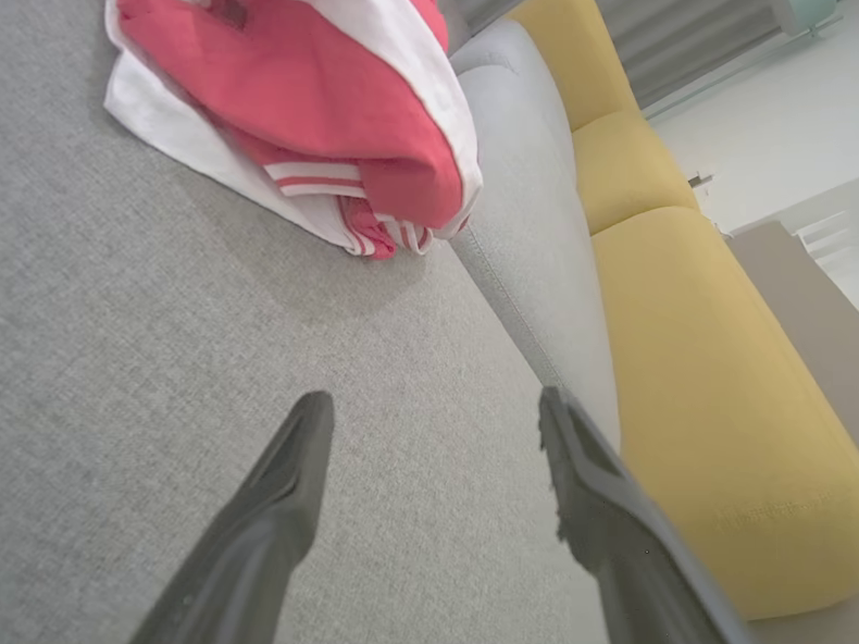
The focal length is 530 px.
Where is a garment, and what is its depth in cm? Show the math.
Position in the image: (313, 87)
Opposite edges: (104, 101), (467, 101)
Size in the image = 467 - 104 = 363 px
Physical size: about 13.8 cm
Depth = focal length * physical size / size in the image = 530 * 13.8 / 363 = 20.1 cm
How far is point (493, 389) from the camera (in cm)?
37.2
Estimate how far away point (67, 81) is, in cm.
17.2
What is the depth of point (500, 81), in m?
1.291
